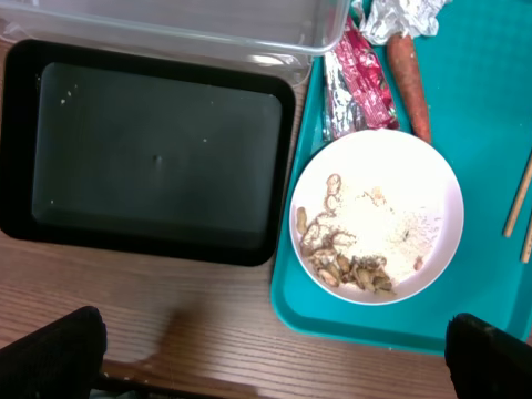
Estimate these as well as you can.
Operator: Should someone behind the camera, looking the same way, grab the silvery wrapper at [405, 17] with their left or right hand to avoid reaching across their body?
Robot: right
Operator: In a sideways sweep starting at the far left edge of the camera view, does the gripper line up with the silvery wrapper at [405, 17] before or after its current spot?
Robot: after
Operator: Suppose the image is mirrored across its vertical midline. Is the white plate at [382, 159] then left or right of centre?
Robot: left
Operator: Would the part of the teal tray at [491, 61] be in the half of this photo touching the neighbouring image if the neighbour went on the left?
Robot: no
